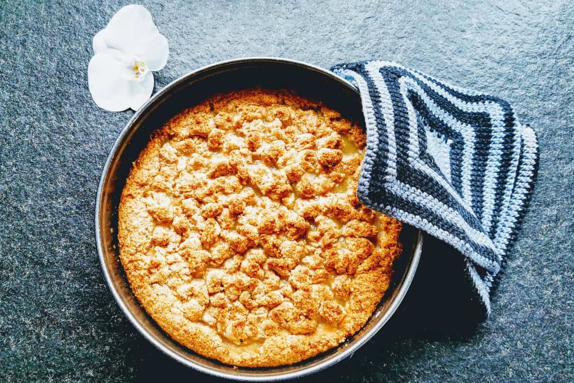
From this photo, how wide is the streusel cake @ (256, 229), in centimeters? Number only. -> 23
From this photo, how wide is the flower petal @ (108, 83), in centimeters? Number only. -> 5
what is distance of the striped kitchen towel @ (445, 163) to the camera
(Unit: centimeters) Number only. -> 59
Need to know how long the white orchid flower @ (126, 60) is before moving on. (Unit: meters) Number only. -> 0.09
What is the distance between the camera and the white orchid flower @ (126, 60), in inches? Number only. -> 23
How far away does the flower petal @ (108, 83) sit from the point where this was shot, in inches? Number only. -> 23
